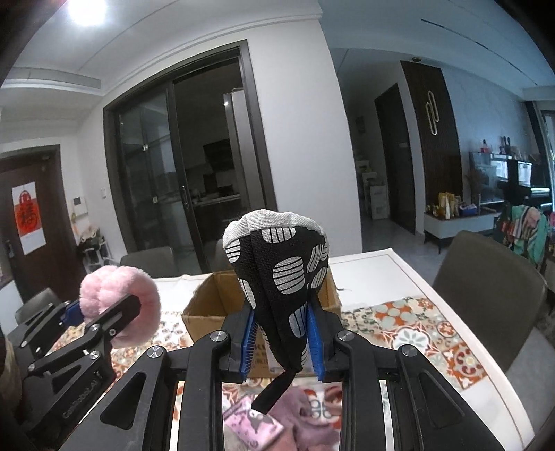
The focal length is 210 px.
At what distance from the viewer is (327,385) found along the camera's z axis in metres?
0.28

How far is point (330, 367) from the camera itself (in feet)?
0.21

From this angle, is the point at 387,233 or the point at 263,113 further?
the point at 387,233

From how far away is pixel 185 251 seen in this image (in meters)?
1.81

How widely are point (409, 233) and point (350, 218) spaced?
5.726 ft

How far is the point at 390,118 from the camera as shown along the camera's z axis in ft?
8.09

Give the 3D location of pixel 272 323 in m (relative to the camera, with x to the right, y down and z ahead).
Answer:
(-0.004, 0.041, 0.099)

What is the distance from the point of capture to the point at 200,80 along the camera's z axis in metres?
1.45

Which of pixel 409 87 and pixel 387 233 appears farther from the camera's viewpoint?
pixel 387 233

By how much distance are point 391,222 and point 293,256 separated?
141.17 inches

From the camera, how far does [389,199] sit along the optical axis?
10.621ft

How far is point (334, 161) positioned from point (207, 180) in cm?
286.5

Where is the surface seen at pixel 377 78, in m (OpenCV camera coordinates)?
(1.390, -2.302, 2.188)

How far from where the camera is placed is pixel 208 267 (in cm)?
183.0

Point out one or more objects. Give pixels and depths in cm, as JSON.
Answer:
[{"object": "open cardboard box", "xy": [205, 309], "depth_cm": 35.5}, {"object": "black patterned oven mitt", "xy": [281, 274], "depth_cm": 9.1}]

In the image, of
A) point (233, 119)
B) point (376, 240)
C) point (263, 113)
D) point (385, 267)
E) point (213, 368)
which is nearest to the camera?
point (213, 368)

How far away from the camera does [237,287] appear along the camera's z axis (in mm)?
410

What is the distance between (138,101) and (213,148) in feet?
6.62
